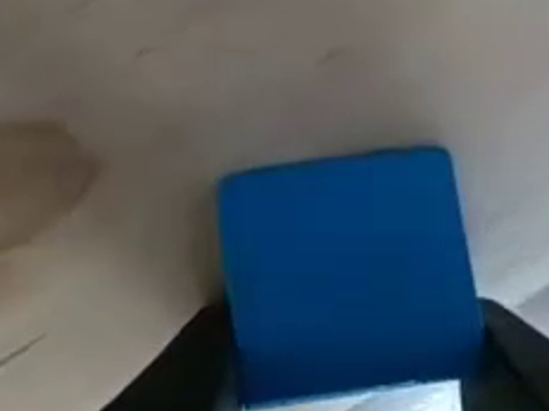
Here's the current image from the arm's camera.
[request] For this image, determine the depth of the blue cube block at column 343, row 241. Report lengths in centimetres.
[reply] roughly 9.5 cm
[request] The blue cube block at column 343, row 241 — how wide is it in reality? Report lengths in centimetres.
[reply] roughly 2.9 cm
